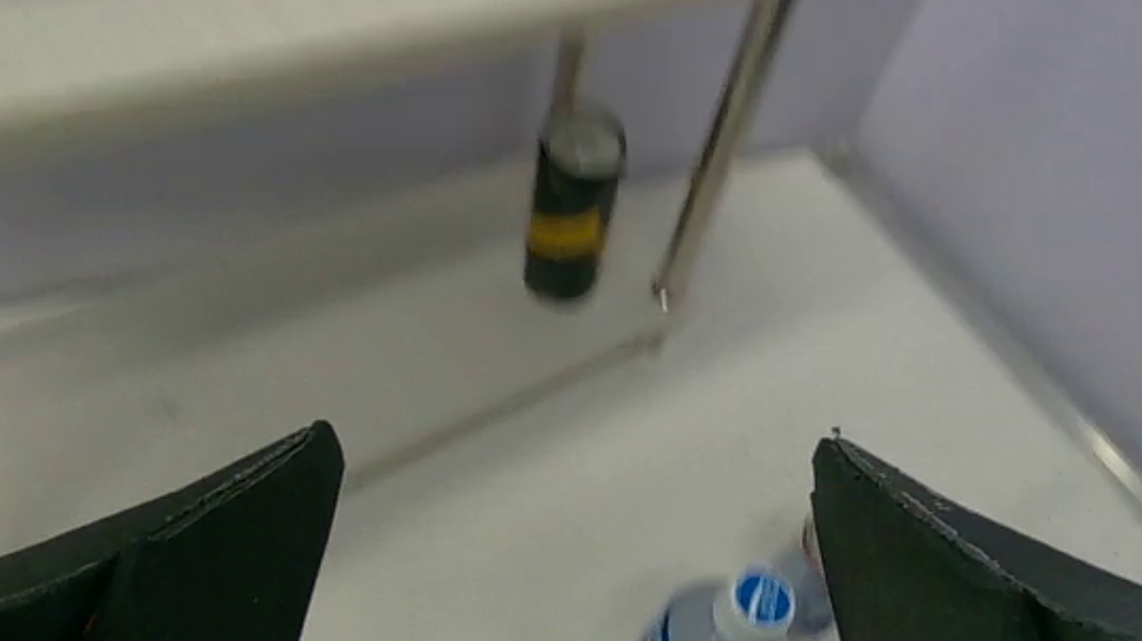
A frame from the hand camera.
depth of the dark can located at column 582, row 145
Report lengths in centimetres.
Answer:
50.7 cm
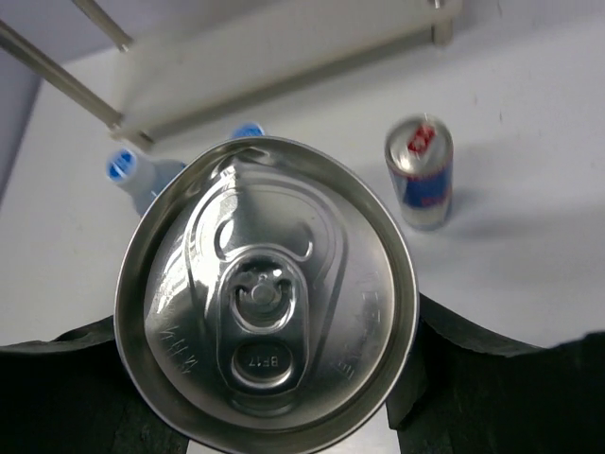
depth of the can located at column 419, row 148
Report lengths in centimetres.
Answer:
28.7 cm
